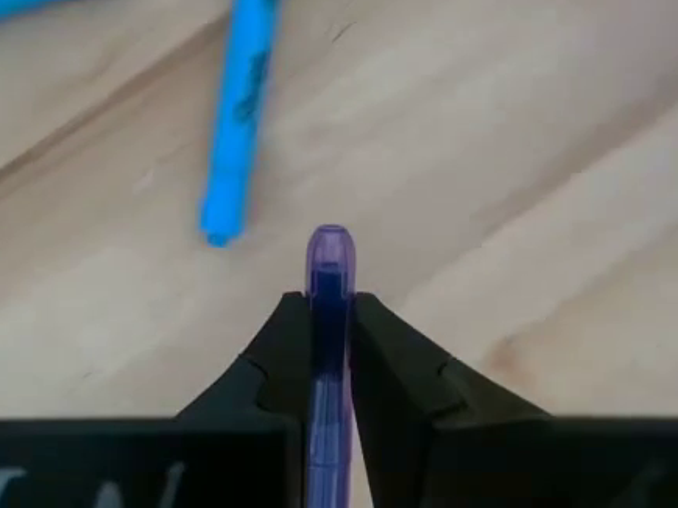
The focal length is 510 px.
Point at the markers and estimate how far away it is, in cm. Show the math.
Position in the image: (245, 89)
Edges: (217, 92), (262, 99)
Size in pixels = √((262 - 217)² + (99 - 92)²) = 46 px
Real size ≈ 1.7 cm
Depth = focal length × real size / size in pixels = 510 × 1.7 / 46 = 18.8 cm
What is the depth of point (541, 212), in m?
0.23
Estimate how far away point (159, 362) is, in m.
0.22
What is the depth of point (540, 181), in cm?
22.5
